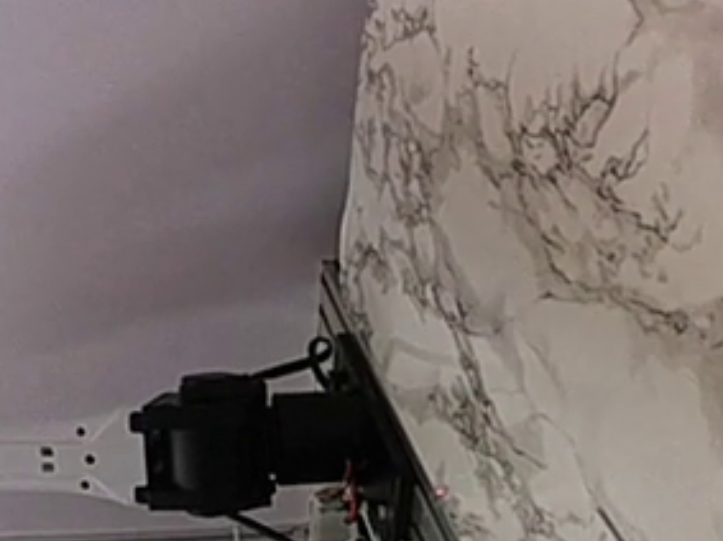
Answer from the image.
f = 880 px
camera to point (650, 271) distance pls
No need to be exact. 25 cm
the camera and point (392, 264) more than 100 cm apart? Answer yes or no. no
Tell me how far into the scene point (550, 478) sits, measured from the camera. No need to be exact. 32 cm
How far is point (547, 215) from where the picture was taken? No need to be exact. 32 cm
